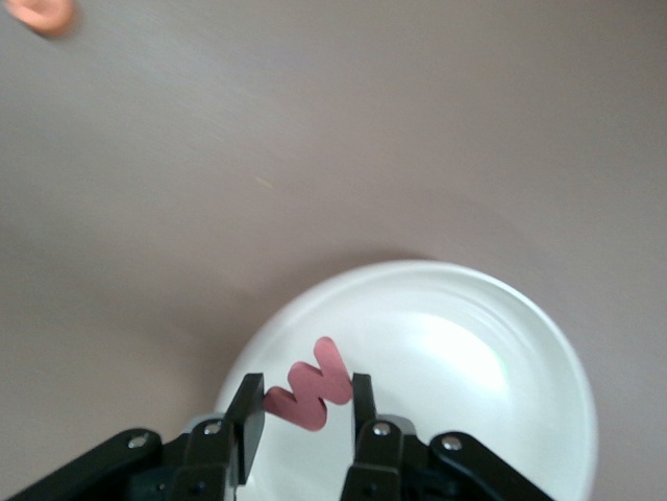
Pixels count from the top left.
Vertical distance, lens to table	8.5 inches
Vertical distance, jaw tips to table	2.2 inches
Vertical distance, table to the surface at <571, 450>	0.8 inches
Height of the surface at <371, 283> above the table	0.7 inches
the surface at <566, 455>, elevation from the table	0.7 inches
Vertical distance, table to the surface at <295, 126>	0.0 inches
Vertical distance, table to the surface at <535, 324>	0.8 inches
